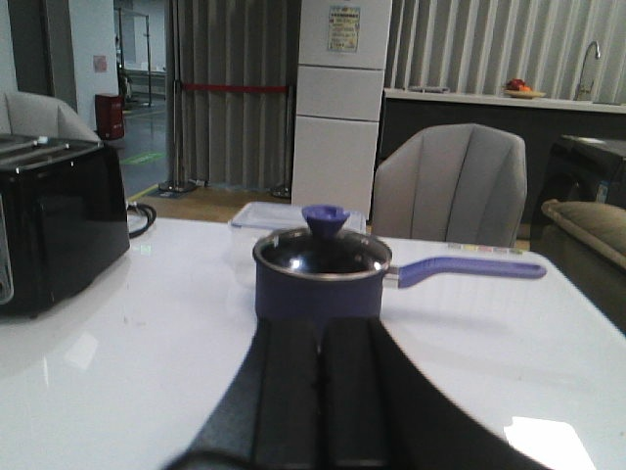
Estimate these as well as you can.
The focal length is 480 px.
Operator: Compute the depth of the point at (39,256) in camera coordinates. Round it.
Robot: 55 cm, roughly.
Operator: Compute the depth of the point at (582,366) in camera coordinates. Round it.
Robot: 54 cm, roughly.
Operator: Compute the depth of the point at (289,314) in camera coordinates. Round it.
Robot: 54 cm, roughly.
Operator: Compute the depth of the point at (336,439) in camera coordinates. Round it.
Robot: 8 cm, roughly.
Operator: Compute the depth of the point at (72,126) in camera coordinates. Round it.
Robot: 164 cm, roughly.
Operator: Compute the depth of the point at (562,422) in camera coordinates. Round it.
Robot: 45 cm, roughly.
